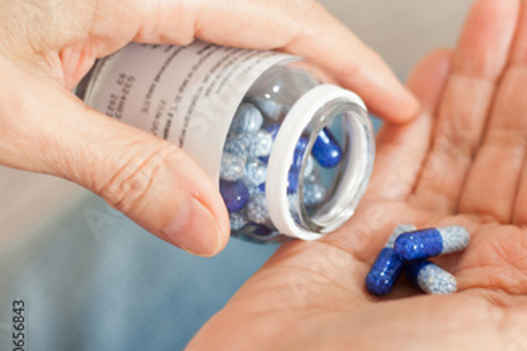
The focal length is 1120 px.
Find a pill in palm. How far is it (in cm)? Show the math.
Pixel: (432, 242)
Endpoints: (395, 248), (469, 237)
Span in pixels = √((469 − 395)² + (248 − 237)²) = 75 px
Physical span ≈ 1.8 cm
Distance from the camera = focal length × physical span ÷ span in pixels = 1120 × 1.8 ÷ 75 = 26.9 cm
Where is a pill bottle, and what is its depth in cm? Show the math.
Pixel: (247, 129)
Endpoints: (105, 58), (363, 190)
Span in pixels = √((363 − 105)² + (190 − 58)²) = 290 px
Physical span ≈ 6.7 cm
Distance from the camera = focal length × physical span ÷ span in pixels = 1120 × 6.7 ÷ 290 = 25.9 cm
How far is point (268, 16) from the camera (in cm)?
27.4
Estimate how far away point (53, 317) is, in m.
0.30
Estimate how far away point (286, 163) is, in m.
0.25
